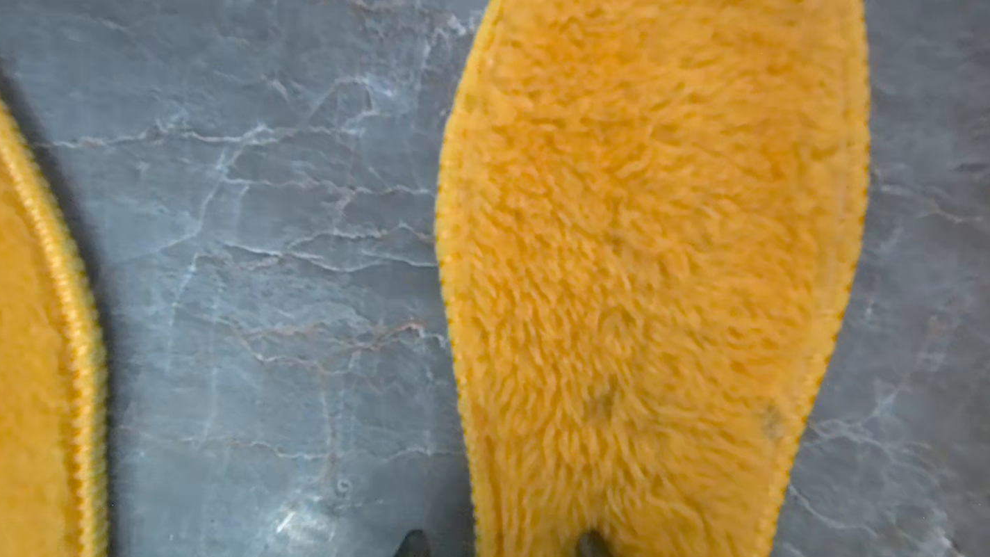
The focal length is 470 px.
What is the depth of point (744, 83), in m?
0.085
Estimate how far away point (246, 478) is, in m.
0.090
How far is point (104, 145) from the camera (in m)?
0.089
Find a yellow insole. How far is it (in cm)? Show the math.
Location: (654, 163)
Edge pixels: (445, 300), (845, 300)
Apparent size = 845 - 445 = 400 px
Physical size ≈ 7.3 cm
Distance = focal length · physical size / apparent size = 470 · 7.3 / 400 = 8.6 cm
